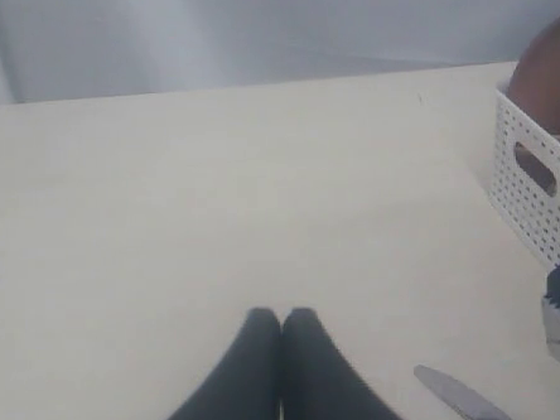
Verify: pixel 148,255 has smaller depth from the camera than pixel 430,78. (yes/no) yes
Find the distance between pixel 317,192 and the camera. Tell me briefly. Estimated at 50.1 cm.
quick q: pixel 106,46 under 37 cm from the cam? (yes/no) no
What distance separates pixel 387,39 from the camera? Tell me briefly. It's about 71.7 cm away.
